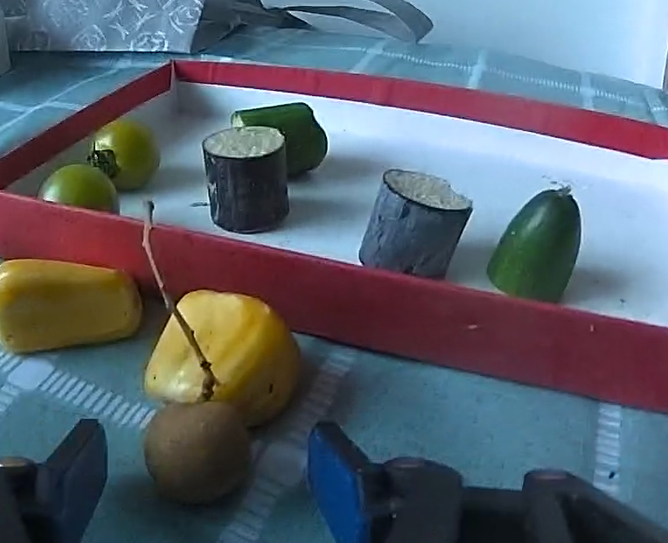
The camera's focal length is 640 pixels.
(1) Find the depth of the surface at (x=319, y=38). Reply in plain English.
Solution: Somewhere near 22 inches.
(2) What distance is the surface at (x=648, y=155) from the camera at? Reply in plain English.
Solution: It's about 13 inches away.
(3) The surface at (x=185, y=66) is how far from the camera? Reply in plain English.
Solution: 15 inches from the camera.
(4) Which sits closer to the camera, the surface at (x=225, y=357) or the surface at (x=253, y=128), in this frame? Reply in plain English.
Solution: It looks like the surface at (x=225, y=357) is nearer.
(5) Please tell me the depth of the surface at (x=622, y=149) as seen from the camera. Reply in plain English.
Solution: Somewhere near 13 inches.
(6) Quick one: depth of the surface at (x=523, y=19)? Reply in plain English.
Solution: It's about 27 inches away.
